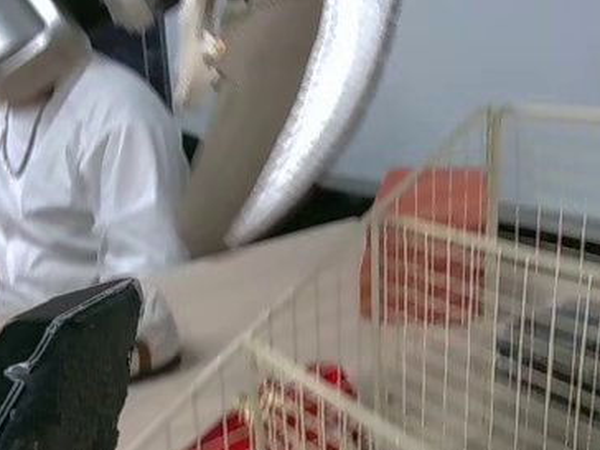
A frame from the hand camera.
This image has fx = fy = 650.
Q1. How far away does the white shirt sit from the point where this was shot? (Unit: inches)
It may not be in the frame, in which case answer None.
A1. 36.6

